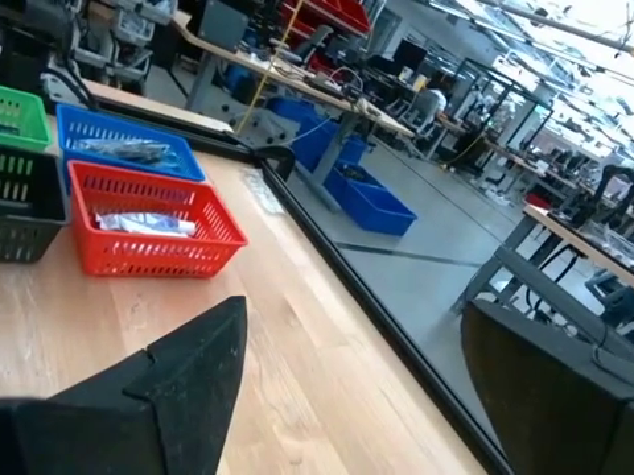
Camera distance of the spot at pixel <89, 305>?
[A] 1.1 feet [B] 0.5 feet
A
Relative to the camera, is the spot at pixel <441, 259> nearer than the spot at pixel <124, 426>?
[A] No [B] Yes
A
the depth at the spot at pixel <50, 351>?
[A] 0.6 feet [B] 0.9 feet [C] 1.6 feet [D] 0.3 feet
B
camera to the spot at pixel <612, 239> distance pls
[A] 4.1 feet [B] 7.3 feet
B
